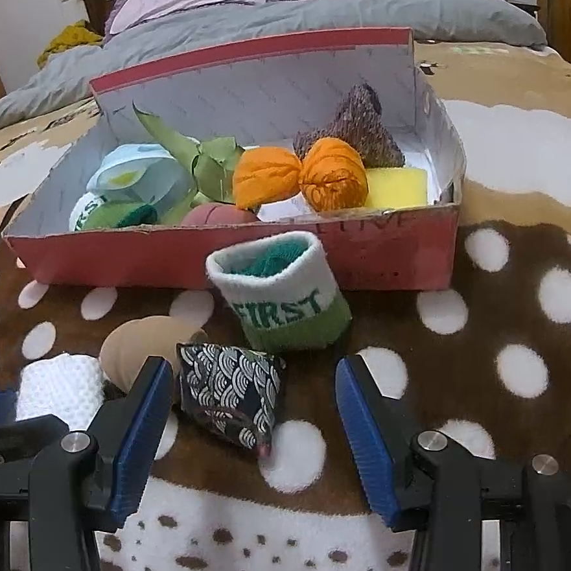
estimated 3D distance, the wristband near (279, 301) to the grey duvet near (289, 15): 91.4 centimetres
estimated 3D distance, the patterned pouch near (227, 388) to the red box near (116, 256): 11.0 centimetres
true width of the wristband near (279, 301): 4.5 centimetres
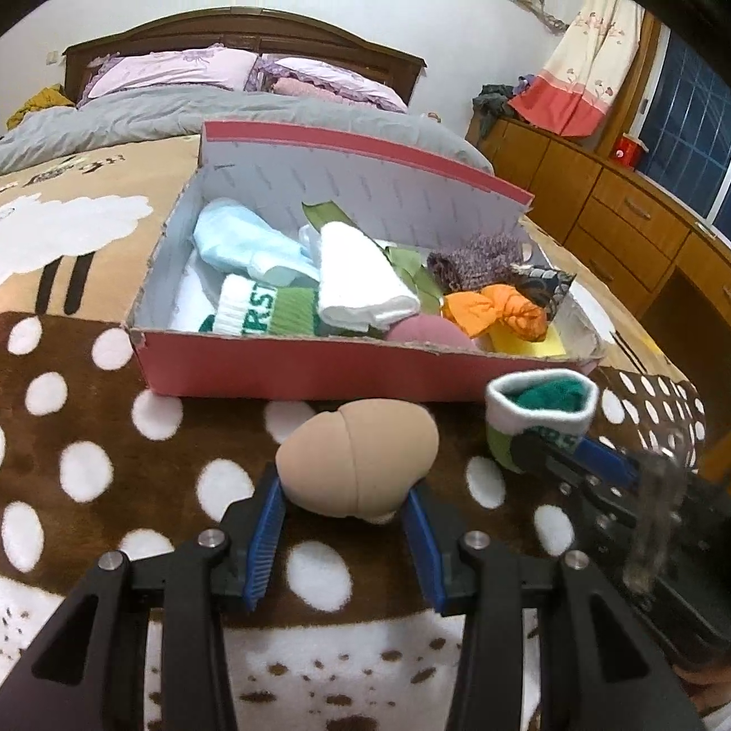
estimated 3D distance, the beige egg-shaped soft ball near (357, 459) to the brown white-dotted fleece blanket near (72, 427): 13.4 centimetres
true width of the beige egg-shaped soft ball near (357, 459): 5.0 centimetres
